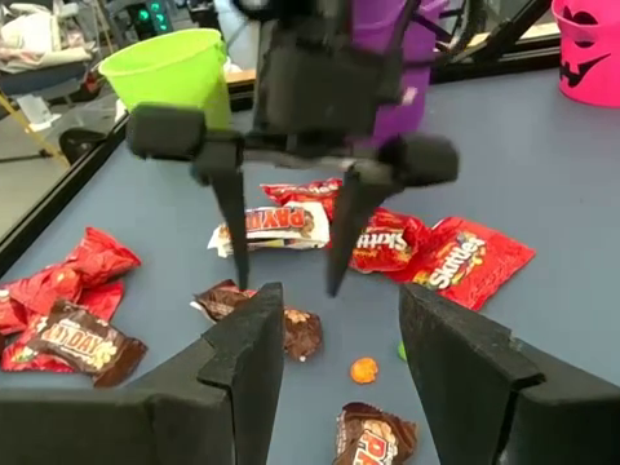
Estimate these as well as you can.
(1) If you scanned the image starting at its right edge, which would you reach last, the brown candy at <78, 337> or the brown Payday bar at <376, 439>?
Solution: The brown candy
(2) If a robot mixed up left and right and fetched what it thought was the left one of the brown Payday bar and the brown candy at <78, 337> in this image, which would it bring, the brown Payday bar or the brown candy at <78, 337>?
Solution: The brown Payday bar
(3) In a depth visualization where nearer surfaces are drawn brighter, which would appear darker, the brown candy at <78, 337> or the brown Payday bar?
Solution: The brown candy
